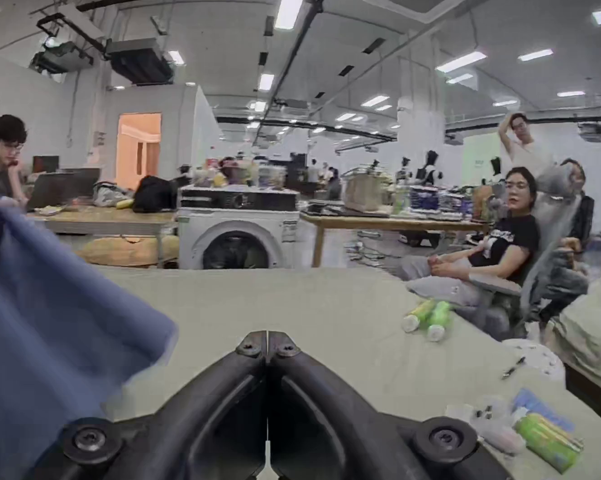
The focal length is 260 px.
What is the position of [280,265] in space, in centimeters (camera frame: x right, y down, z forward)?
(-10.6, 13.4, 136.5)

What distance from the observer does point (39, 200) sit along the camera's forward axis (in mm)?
831

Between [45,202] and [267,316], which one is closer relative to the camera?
[267,316]

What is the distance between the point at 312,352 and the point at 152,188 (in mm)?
1036

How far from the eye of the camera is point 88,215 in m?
0.922

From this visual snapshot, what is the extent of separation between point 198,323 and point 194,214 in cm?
72.0

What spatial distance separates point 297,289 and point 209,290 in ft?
0.908

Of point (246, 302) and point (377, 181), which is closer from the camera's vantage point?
point (246, 302)

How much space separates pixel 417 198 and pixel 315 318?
146.3 centimetres

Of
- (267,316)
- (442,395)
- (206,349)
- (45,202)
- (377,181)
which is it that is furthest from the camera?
(377,181)

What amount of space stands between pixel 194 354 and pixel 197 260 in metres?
0.843

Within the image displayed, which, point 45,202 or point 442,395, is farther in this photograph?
point 45,202

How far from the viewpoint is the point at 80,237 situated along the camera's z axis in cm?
89.9

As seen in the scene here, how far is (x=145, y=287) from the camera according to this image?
27.47 inches

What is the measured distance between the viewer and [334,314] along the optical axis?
0.668 m

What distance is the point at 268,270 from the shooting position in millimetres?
979

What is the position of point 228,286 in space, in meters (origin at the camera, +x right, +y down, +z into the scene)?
(-0.228, 0.152, 0.793)

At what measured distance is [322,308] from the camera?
2.293ft

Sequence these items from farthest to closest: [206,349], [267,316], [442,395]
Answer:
[267,316] → [206,349] → [442,395]

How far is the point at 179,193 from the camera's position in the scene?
1116 mm

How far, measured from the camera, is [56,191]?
0.965 m

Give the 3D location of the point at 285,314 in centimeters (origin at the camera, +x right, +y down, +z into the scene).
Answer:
(-3.5, 19.4, 65.0)

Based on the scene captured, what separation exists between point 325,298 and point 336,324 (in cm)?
15.2
